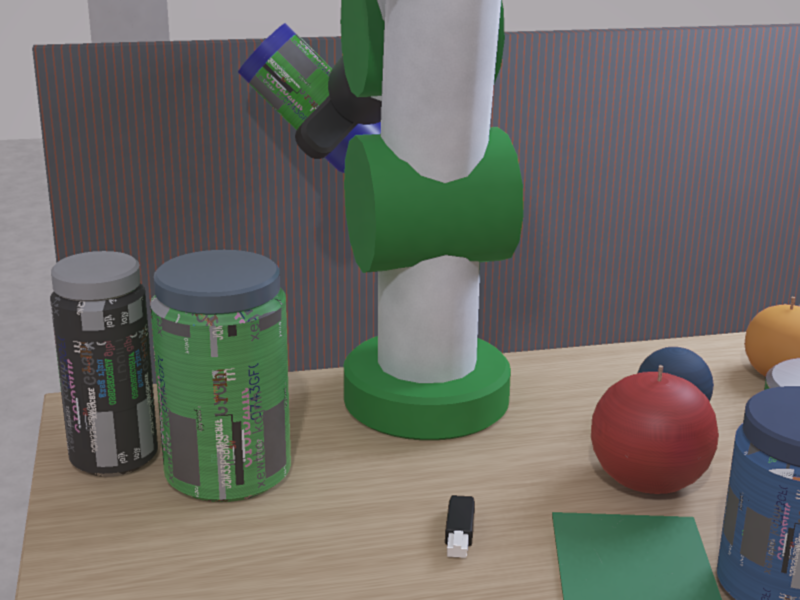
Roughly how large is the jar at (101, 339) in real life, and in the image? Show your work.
Actual size ≈ 15.0 cm
Endpoints: (93, 252), (115, 475)
Apparent size = √((115 − 93)² + (475 − 252)²) = 224 px
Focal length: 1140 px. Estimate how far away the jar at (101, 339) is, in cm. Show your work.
Depth = focal length × actual size / apparent size = 1140 × 15.0 / 224 = 76.3 cm
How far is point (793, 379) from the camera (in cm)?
84.1
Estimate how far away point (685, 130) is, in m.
1.288
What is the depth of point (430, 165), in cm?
76.2
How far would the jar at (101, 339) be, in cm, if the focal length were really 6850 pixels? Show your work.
Depth = focal length × actual size / apparent size = 6850 × 15.0 / 224 = 458.7 cm
